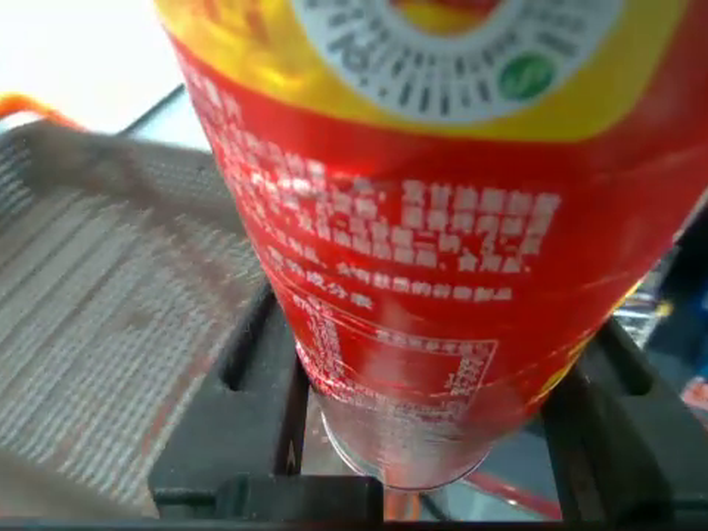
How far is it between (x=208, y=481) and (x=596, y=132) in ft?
0.203

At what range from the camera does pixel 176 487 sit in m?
0.065

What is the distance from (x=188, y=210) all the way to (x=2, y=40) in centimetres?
115.2

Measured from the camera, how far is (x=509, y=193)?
3.9 cm

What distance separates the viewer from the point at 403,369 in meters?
0.064

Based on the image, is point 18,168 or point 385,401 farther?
point 18,168

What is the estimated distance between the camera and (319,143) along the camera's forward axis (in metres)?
0.040

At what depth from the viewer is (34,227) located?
535mm

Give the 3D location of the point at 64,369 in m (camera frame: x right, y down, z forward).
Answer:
(-0.255, 0.092, 0.440)

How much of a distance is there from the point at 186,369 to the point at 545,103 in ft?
1.425

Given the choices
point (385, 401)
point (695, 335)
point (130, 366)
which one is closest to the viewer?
point (385, 401)

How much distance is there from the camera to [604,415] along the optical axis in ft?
0.235

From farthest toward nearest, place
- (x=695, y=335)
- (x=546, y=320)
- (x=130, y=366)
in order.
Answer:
(x=695, y=335) > (x=130, y=366) > (x=546, y=320)

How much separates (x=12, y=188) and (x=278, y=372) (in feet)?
1.935

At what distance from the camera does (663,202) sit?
4.2 centimetres

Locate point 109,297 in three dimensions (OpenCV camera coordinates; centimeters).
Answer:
(-23.5, 3.1, 48.1)

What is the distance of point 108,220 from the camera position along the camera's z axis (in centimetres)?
53.2

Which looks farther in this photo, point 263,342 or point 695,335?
point 695,335

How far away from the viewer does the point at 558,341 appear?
0.197 ft

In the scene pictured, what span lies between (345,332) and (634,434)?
44mm

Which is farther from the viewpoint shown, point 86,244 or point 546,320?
point 86,244

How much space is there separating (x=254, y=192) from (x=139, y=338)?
44.8 centimetres

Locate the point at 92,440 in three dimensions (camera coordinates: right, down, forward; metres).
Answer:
(-0.210, 0.141, 0.399)
